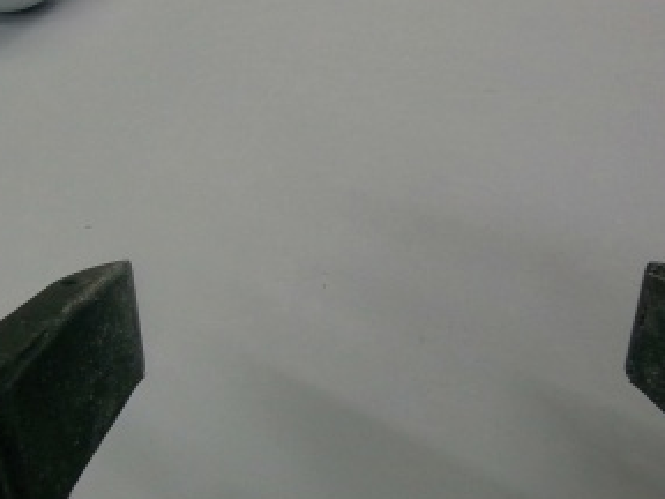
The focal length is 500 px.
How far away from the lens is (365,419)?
0.11m

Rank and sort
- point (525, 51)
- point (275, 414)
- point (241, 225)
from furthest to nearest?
1. point (525, 51)
2. point (241, 225)
3. point (275, 414)

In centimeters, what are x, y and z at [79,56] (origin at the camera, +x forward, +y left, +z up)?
(25.1, 12.6, 9.6)

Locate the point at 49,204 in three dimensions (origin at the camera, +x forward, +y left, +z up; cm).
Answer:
(18.0, 10.1, 1.6)

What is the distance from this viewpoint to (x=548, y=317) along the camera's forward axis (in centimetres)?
12.1

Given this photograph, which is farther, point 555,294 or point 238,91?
point 238,91

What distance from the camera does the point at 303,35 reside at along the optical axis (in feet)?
0.74

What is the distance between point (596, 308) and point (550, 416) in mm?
31

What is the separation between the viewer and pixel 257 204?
0.16 m

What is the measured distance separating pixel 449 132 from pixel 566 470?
0.355ft

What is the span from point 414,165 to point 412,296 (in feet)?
0.16

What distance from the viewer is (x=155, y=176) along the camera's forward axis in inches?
7.08

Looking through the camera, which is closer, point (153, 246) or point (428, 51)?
point (153, 246)

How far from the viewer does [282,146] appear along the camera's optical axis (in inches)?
7.02

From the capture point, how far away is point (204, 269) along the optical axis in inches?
5.84

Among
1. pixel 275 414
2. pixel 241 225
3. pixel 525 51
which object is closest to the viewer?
pixel 275 414

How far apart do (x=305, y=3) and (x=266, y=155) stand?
11.2 centimetres

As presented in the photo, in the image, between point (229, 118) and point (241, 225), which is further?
point (229, 118)

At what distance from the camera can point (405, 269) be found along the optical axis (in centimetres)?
13.6

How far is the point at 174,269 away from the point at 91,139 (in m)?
0.09

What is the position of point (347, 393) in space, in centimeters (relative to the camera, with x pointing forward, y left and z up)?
(11.7, -0.4, -3.4)

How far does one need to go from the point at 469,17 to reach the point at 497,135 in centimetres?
7.8

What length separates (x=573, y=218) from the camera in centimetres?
13.8
